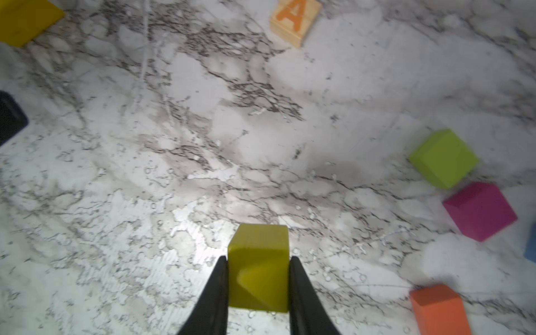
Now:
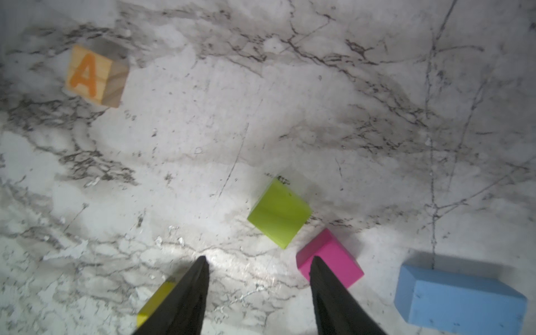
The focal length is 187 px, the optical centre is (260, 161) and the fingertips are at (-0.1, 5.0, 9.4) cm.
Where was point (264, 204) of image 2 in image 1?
[438, 147]
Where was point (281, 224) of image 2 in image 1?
[452, 166]
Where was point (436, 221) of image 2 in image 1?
out of view
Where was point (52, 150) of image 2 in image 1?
[223, 77]
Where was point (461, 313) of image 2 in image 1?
out of view
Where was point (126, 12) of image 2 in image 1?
out of view
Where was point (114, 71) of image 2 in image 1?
[317, 14]
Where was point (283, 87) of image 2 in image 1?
[455, 56]
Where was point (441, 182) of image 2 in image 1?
out of view
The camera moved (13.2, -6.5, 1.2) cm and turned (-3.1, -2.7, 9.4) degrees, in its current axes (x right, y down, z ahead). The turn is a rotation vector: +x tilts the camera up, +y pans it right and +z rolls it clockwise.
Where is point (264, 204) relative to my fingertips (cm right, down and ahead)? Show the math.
Same point in image 1: (438, 147)
Lens distortion: small
Without the rotation = (438, 147) rotated by (3.1, 2.7, -9.4) degrees = (452, 104)
Disparity in x = 452 - 264 = 188 px
Pixels from centre = 452 - 260 = 192 px
Depth = (focal length * move right - pixels from centre * move ahead) / disparity = (187 * 13.2 - 192 * 1.2) / 188 = (2468.4 - 230.4) / 188 = 2238 / 188 = 11.9 cm
Right of the camera = (x - centre x) * depth / focal length = (264 - 260) * 11.9 / 187 = 0.3 cm
Down from the camera = (y - centre y) * depth / focal length = (204 - 161) * 11.9 / 187 = 2.7 cm
From the fingertips = (right, down, depth) - fingertips = (0.3, 2.7, 11.9) - (-0.1, 5.0, 9.4) = (0.4, -2.3, 2.5) cm
Between the fingers? no
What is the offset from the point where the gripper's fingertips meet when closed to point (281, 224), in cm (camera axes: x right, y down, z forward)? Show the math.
Same point in image 1: (452, 166)
Lens distortion: small
Without the rotation = (452, 166) rotated by (3.1, 2.7, -9.4) degrees = (469, 122)
Disparity in x = 469 - 281 = 188 px
Pixels from centre = 469 - 260 = 209 px
Depth = (focal length * move right - pixels from centre * move ahead) / disparity = (187 * 13.2 - 209 * 1.2) / 188 = (2468.4 - 250.8) / 188 = 2217.6 / 188 = 11.8 cm
Right of the camera ~ 1.3 cm
Down from the camera ~ 3.7 cm
From the fingertips = (right, down, depth) - fingertips = (1.3, 3.7, 11.8) - (-0.1, 5.0, 9.4) = (1.4, -1.3, 2.4) cm
Between the fingers? no
